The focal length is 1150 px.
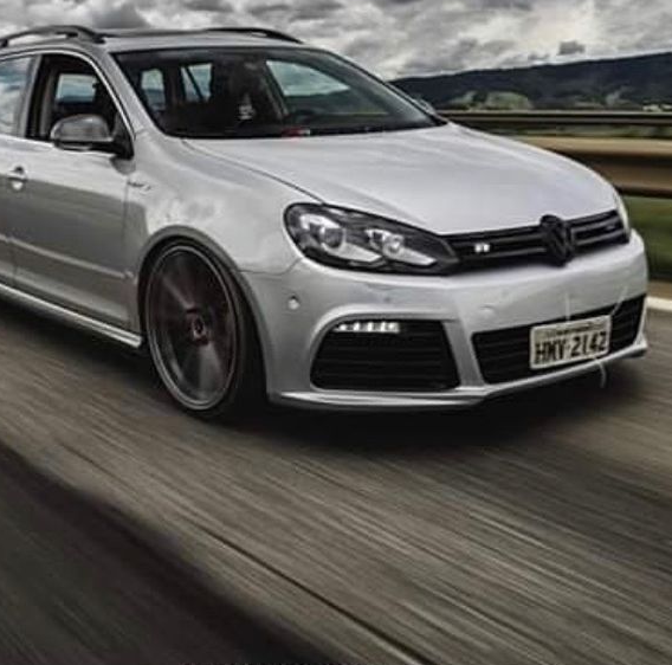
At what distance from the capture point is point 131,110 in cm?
468

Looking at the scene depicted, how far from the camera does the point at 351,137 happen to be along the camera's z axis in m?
4.68

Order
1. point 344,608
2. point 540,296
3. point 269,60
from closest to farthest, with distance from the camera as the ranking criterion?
point 344,608 → point 540,296 → point 269,60

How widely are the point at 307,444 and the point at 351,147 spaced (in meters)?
1.21

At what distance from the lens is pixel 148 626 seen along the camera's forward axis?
106 inches

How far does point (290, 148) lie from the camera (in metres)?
4.37

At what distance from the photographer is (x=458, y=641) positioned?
104 inches

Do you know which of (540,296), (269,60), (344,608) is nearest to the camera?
(344,608)

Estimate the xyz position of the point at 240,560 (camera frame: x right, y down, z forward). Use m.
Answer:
(-0.25, 0.61, 3.08)

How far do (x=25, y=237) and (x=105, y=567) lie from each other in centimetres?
276

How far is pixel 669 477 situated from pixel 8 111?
12.5ft

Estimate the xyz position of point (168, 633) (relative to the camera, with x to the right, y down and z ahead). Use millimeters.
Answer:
(-388, 697, 2666)

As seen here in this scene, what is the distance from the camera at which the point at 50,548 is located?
3.16 m

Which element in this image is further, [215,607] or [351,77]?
[351,77]

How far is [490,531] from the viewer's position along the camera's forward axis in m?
3.22

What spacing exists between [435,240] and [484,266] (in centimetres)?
19

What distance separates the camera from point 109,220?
4.64 m

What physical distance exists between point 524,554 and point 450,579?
0.25m

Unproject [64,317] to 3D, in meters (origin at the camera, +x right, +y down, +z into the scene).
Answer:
(-1.23, -0.07, 5.18)

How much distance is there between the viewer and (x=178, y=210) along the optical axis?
4.21 metres

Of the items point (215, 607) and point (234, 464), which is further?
point (234, 464)

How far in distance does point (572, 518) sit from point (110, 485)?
143 cm

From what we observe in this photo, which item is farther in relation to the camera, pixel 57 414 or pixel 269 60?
pixel 269 60
